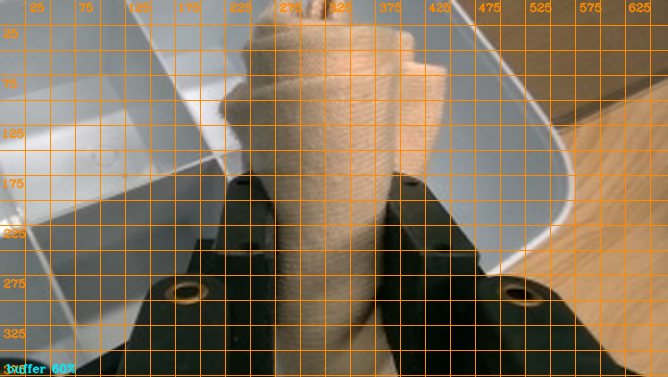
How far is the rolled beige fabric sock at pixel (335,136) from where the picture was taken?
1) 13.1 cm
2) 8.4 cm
2
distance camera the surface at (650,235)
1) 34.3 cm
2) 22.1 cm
1
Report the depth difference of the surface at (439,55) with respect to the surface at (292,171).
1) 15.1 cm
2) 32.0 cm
1
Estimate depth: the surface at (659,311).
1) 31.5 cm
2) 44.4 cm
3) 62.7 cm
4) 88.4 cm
1
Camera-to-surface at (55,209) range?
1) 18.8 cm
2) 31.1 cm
1
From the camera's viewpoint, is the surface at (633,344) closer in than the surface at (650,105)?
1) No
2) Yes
2
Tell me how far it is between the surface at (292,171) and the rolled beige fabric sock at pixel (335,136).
0.9 cm
